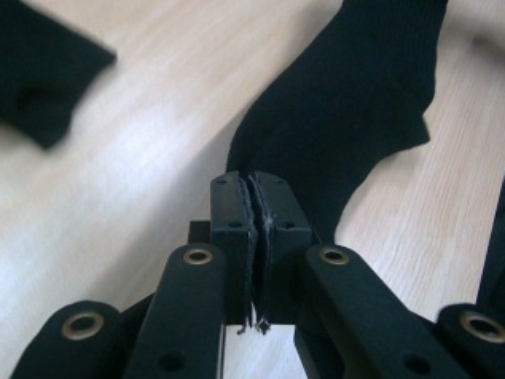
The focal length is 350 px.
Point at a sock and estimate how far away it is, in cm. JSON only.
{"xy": [333, 117], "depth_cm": 18.6}
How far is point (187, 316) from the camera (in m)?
0.057
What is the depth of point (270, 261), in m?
0.080
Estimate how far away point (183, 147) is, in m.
0.189
